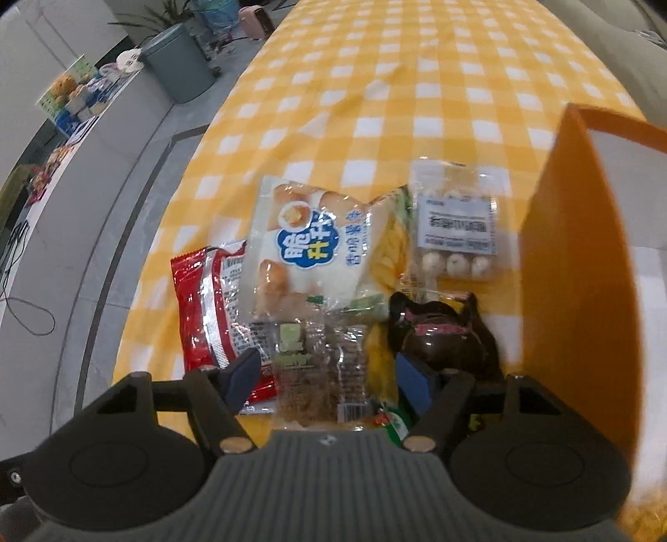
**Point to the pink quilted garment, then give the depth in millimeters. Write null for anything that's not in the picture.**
null

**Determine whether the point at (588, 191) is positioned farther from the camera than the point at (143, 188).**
nope

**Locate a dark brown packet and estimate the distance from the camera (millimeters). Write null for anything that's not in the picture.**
(437, 337), 159 mm

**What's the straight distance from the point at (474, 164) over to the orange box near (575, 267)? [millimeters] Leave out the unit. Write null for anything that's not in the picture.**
154

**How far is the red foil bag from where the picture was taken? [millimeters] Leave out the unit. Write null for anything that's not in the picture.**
194

